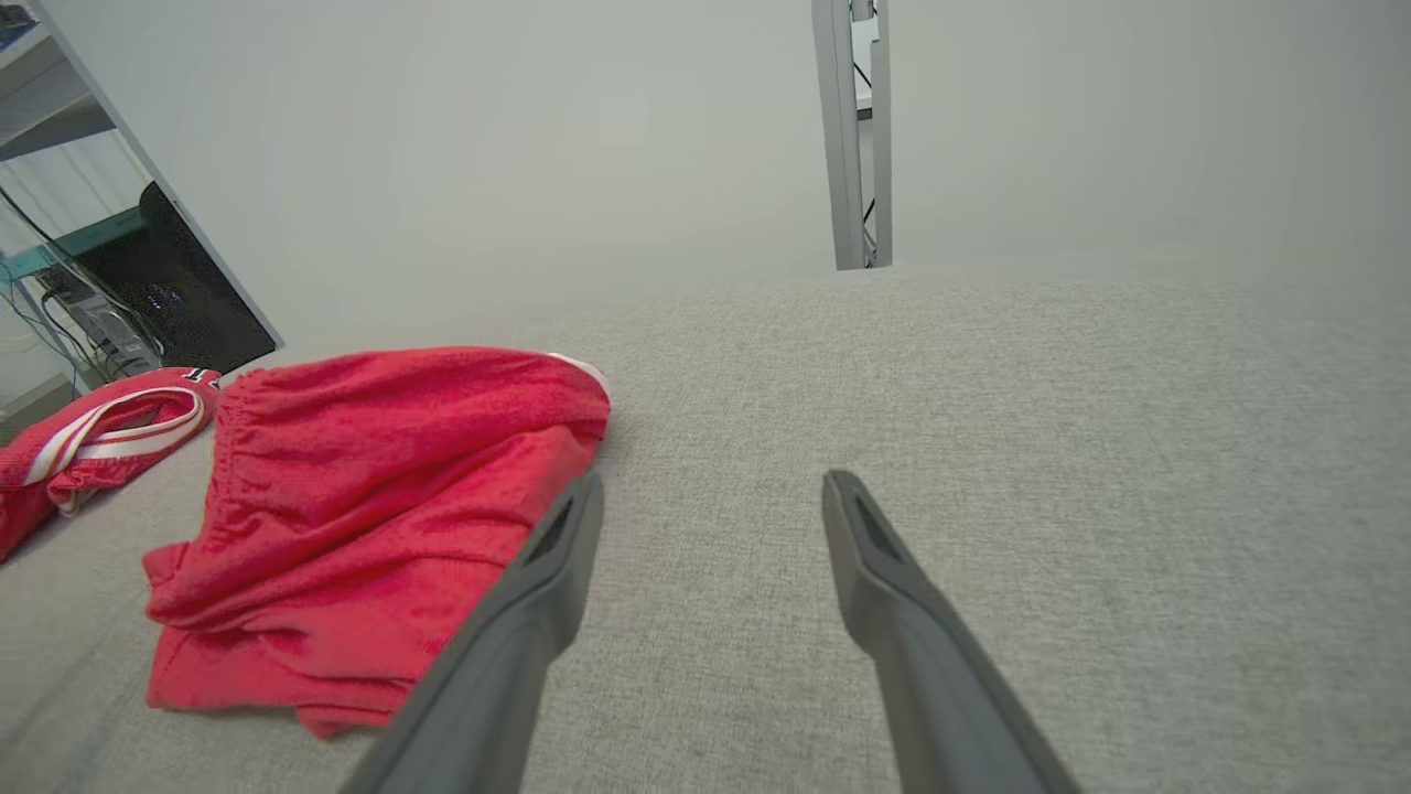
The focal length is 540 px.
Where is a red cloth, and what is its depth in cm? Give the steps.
Location: (399, 455)
Edge pixels: (272, 705), (446, 348)
Apparent size = sqrt((446 - 272)^2 + (705 - 348)^2) = 397 px
Actual size: about 12.6 cm
Depth = focal length * actual size / apparent size = 540 * 12.6 / 397 = 17.1 cm
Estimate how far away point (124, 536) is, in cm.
29.6
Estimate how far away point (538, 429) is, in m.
0.201
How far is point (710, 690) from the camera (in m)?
0.153
